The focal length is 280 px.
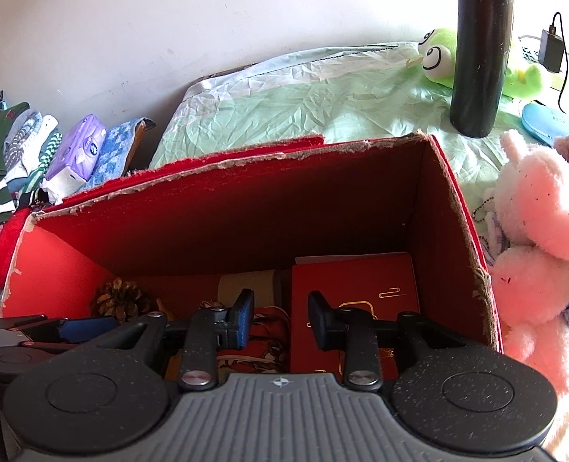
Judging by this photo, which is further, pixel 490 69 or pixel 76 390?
pixel 490 69

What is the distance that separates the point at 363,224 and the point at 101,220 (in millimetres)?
184

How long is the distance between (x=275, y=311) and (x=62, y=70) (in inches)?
28.49

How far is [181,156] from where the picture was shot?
0.373 meters

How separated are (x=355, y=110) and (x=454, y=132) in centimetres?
13.0

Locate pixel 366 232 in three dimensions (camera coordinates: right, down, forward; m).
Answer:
(0.054, 0.001, 0.183)

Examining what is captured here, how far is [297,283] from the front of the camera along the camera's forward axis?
0.628ft

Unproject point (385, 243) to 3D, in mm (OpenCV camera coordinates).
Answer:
(71, 9, 193)

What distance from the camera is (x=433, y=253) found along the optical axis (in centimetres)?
13.5

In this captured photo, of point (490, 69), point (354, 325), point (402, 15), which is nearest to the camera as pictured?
point (354, 325)

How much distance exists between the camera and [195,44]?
1.452ft

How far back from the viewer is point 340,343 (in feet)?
0.293

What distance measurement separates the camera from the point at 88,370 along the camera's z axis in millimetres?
50

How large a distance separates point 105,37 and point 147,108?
0.210m

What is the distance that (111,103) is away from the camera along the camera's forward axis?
548mm

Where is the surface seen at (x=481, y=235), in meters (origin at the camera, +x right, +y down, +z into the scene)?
(0.179, 0.004, 0.214)

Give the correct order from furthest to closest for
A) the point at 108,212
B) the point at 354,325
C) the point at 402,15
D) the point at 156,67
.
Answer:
the point at 156,67 > the point at 402,15 > the point at 108,212 > the point at 354,325

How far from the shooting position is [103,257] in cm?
23.8

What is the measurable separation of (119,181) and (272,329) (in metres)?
0.141

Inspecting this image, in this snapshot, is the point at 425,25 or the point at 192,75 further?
the point at 192,75

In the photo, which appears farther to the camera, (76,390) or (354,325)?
(354,325)

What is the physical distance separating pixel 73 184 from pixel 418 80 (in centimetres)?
60.4

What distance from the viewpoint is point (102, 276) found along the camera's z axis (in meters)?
0.261
